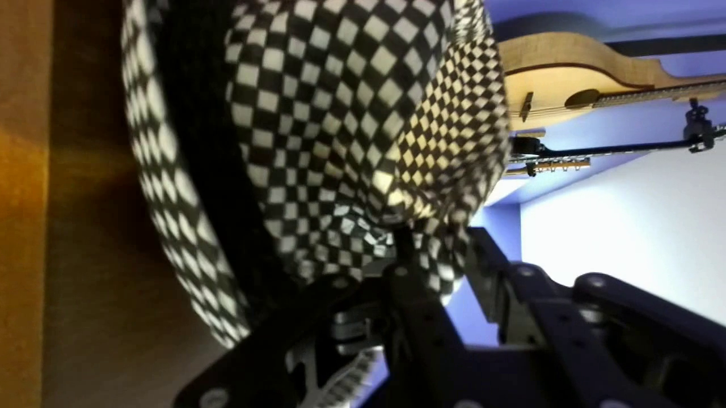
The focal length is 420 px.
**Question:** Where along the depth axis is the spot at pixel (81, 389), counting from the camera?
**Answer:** approx. 11.1 cm

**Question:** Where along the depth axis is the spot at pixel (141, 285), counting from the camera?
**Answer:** approx. 13.2 cm

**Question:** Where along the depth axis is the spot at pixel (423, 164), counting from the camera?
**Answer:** approx. 20.1 cm

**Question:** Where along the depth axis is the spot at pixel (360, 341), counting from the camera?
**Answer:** approx. 12.1 cm

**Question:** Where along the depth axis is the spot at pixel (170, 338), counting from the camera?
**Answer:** approx. 14.3 cm

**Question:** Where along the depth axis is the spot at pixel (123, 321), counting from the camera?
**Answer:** approx. 12.5 cm

